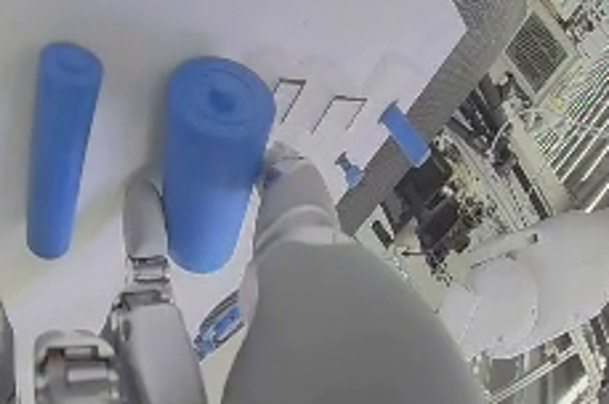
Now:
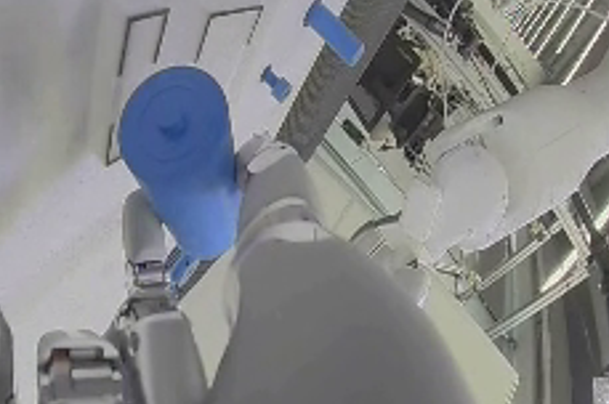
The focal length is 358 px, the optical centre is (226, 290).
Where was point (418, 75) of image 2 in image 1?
[449, 186]
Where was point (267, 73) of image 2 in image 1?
[342, 158]
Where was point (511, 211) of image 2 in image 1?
[540, 324]
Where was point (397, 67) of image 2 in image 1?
[430, 176]
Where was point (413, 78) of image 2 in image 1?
[443, 188]
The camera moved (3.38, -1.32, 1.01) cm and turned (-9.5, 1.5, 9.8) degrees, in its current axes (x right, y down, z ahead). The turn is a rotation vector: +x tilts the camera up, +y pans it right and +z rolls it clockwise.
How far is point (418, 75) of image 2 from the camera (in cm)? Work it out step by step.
In image 1: (449, 186)
Lens distortion: too large to triangulate
Estimated depth ≈ 159.1 cm
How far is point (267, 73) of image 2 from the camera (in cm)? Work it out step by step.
In image 1: (342, 158)
Lens distortion: too large to triangulate
Estimated depth ≈ 22.6 cm
